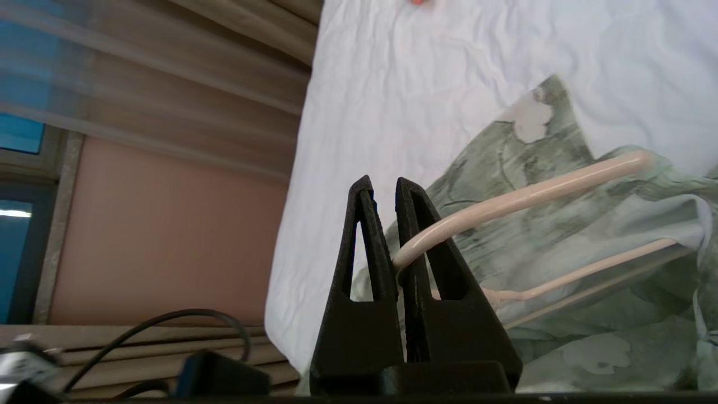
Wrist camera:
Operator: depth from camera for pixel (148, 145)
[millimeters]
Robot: It's roughly 1237 millimeters from the lens.
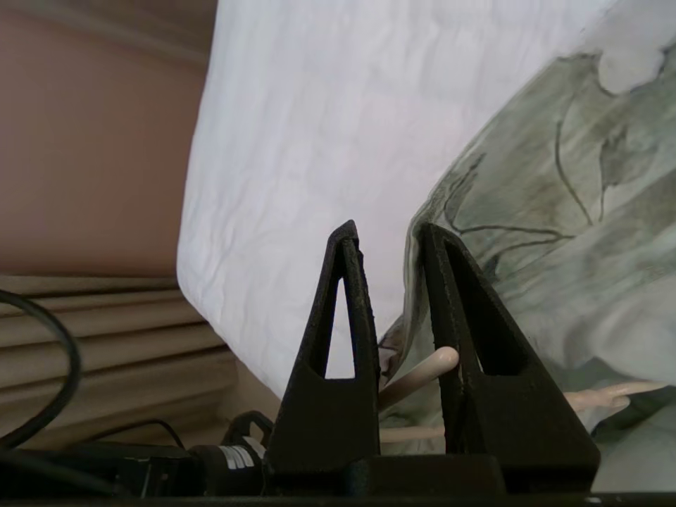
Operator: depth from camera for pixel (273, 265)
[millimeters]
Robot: It's roughly 614 millimeters from the lens.
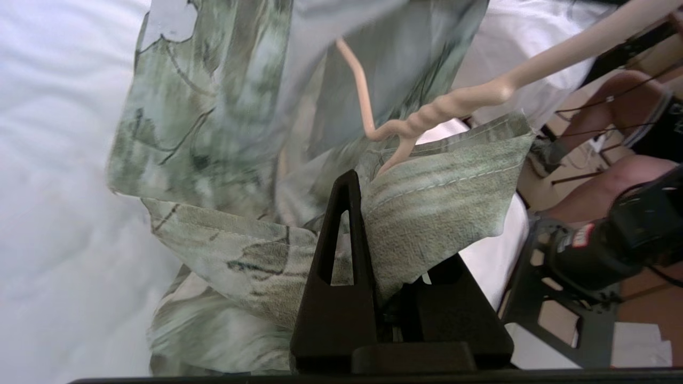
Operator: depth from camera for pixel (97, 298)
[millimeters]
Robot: It's roughly 269 millimeters from the lens.
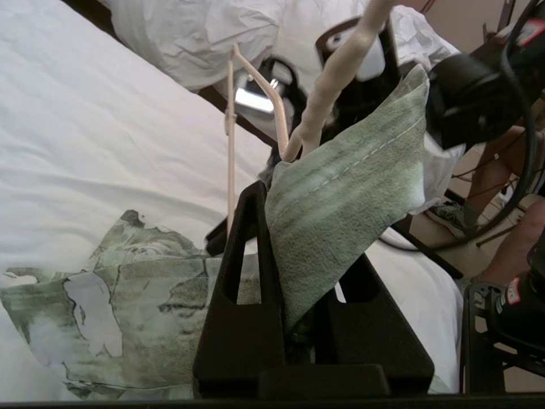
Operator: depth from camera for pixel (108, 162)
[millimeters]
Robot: It's roughly 488 millimeters from the lens.
